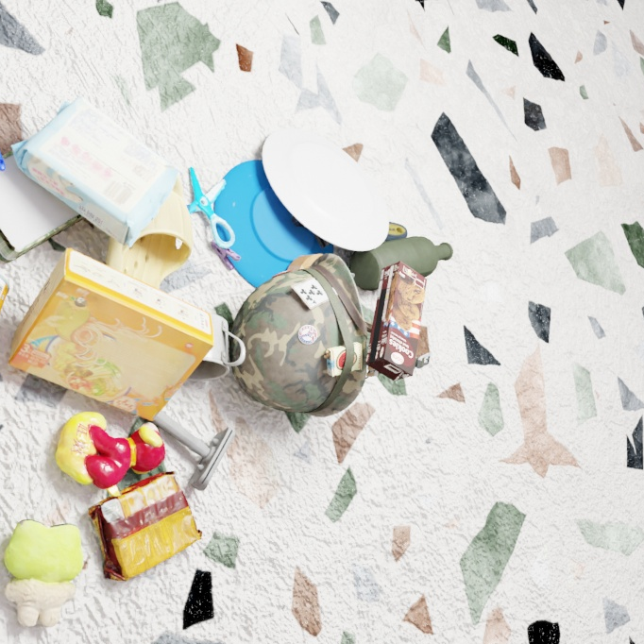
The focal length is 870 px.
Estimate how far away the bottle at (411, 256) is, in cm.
140.8
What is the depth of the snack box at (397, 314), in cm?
109.2
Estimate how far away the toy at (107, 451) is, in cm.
103.5
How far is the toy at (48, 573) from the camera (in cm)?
95.9
